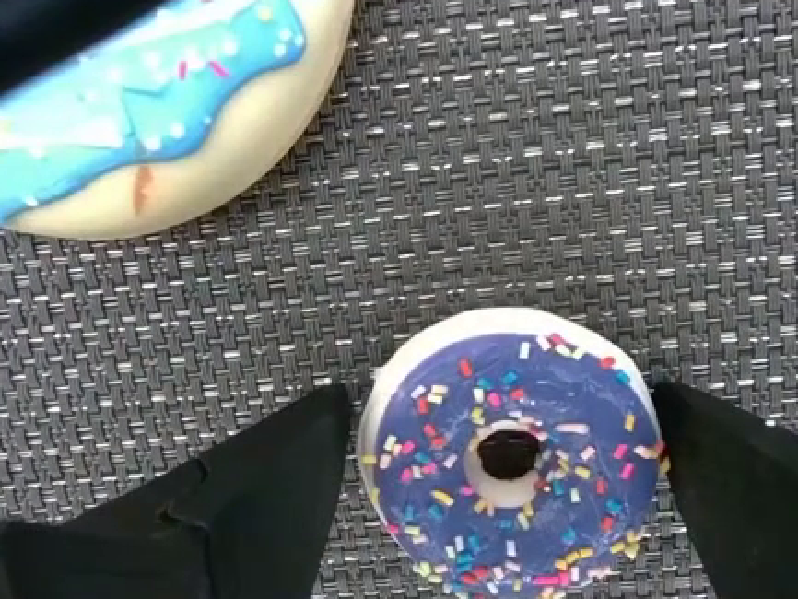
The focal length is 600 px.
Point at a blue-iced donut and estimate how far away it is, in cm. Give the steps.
Location: (509, 430)
Edges: (453, 317), (571, 587)
Span in the image = √((571 - 453)² + (587 - 317)²) = 295 px
True span ≈ 4.7 cm
Distance from the camera = focal length · true span / span in the image = 600 · 4.7 / 295 = 9.6 cm
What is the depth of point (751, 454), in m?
0.08
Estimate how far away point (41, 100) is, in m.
0.07
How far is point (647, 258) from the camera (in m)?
0.10
